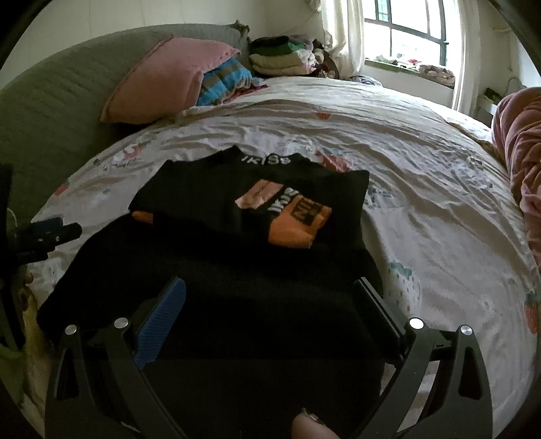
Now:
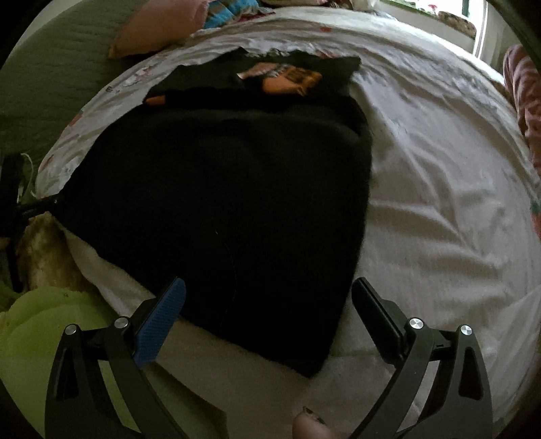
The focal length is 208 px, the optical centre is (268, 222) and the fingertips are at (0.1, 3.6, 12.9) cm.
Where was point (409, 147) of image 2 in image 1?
[421, 315]
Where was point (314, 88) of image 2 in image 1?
[322, 228]
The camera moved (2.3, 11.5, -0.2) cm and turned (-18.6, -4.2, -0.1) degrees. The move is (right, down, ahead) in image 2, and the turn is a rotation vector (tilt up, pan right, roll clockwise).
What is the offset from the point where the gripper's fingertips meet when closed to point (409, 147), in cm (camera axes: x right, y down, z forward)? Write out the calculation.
Same point in image 1: (421, 315)
Lens distortion: too large to triangulate
Estimated depth ~ 16.1 cm
Right of the camera ~ 13.8 cm
Down from the camera ~ -7.4 cm
From the fingertips = (right, down, depth) - fingertips = (13.8, -7.4, 16.1) - (0.1, 3.6, 12.9) = (13.7, -11.0, 3.2) cm
Between the fingers? no
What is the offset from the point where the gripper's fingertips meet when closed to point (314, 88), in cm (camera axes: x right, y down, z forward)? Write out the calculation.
Same point in image 1: (322, 228)
Lens distortion: too large to triangulate
Estimated depth ~ 23.2 cm
Right of the camera ~ 6.1 cm
Down from the camera ~ -18.0 cm
From the fingertips = (right, down, depth) - fingertips = (6.1, -18.0, 23.2) - (0.1, 3.6, 12.9) = (6.0, -21.6, 10.3) cm
Between the fingers? no
